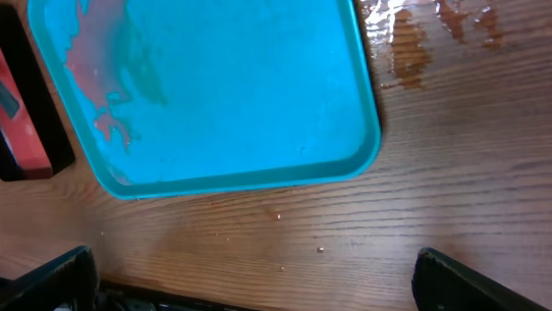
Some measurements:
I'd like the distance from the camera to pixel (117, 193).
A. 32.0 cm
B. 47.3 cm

B

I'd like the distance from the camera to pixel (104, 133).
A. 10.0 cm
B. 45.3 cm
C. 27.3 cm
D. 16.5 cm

B

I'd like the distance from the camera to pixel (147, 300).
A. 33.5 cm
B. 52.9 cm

B

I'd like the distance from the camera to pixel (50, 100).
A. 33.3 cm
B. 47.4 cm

B

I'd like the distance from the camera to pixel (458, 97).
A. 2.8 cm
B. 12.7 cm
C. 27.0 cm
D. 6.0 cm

C

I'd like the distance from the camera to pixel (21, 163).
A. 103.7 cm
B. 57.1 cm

B

